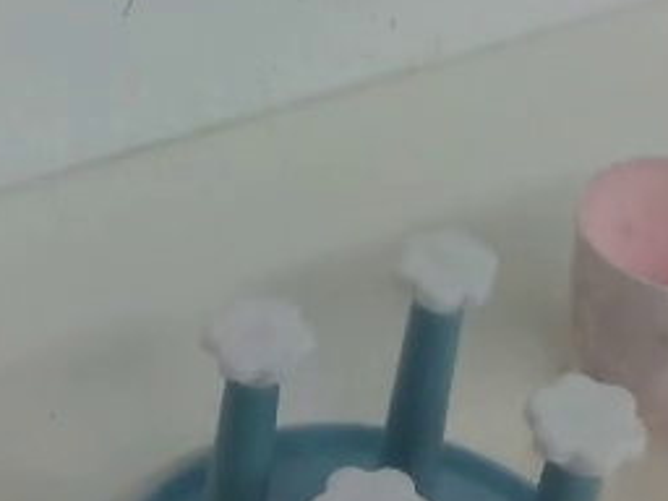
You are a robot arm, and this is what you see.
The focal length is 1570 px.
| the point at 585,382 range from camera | 457 millimeters |
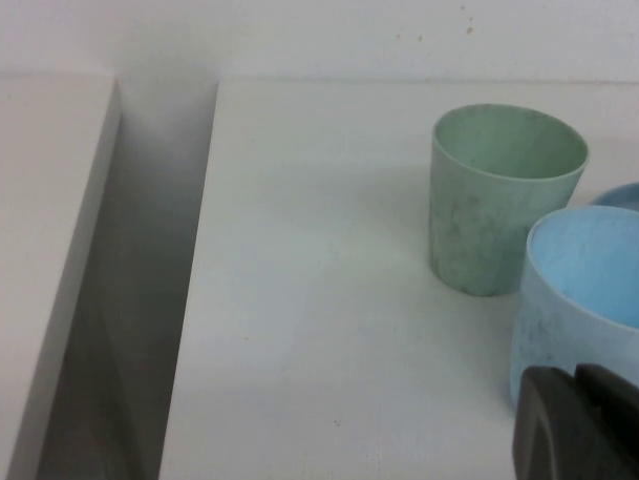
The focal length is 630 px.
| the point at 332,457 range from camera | 282 millimeters |
